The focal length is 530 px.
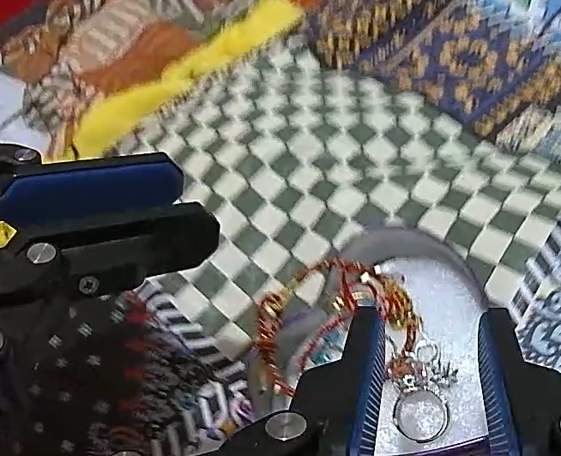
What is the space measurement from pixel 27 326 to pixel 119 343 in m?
0.159

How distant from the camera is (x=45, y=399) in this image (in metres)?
0.240

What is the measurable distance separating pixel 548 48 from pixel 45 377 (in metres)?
0.395

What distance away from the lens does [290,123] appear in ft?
0.977

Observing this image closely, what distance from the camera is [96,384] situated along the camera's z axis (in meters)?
0.238

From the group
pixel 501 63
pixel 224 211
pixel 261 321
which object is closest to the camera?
pixel 261 321

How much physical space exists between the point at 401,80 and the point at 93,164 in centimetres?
24.4

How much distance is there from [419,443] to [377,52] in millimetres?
282

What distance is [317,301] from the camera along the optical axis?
0.689 ft

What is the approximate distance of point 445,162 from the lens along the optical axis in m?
0.269

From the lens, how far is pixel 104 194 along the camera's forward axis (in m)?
0.144

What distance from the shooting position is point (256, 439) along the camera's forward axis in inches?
3.19

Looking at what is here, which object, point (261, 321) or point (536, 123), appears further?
point (536, 123)

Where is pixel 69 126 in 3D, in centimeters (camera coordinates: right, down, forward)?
(-28.9, -12.7, 66.3)

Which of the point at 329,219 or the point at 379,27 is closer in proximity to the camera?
the point at 329,219

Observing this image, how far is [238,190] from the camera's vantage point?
0.280 meters

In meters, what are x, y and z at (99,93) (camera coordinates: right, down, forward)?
(-0.245, -0.168, 0.657)

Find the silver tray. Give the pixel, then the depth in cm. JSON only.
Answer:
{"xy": [441, 268], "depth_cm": 21.0}

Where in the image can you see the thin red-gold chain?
(304, 315)
